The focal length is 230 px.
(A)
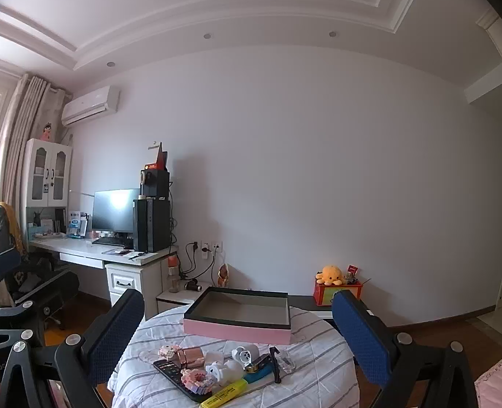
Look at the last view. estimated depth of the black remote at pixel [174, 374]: 32 cm.
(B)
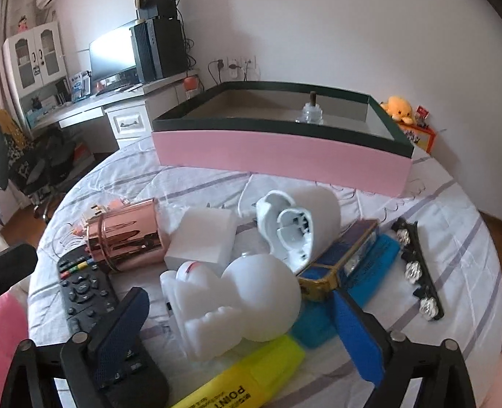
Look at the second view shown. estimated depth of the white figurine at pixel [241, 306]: 9 cm.
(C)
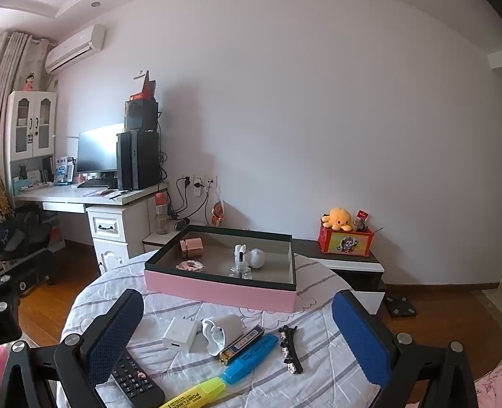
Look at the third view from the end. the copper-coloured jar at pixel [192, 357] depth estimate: 36 cm.
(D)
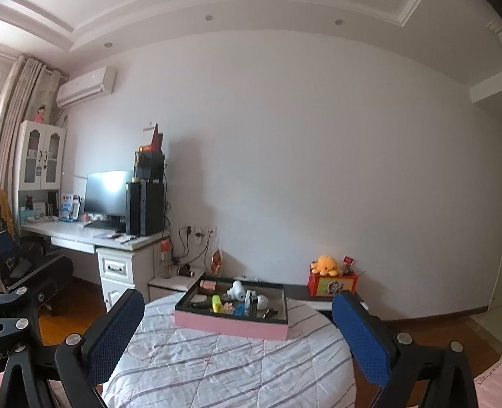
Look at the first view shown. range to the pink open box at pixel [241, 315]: 63 cm.
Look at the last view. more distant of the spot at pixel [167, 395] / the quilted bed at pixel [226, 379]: The quilted bed at pixel [226, 379].
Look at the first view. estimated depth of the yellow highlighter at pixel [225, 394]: 28 cm.
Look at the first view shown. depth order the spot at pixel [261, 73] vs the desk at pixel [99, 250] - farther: The spot at pixel [261, 73].
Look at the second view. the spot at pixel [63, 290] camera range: 11 cm.
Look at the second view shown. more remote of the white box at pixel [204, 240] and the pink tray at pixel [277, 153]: The pink tray.
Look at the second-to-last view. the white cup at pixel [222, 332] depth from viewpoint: 27 cm.
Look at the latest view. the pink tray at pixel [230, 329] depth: 47 cm.
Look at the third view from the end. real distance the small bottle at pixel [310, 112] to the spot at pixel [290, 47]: 110 cm.
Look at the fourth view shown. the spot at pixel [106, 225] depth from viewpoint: 153 cm.
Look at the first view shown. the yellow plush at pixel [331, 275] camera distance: 138 cm.
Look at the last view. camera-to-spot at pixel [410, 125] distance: 150 cm.
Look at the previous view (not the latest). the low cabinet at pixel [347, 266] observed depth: 115 cm.
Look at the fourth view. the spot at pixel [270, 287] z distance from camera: 69 cm.
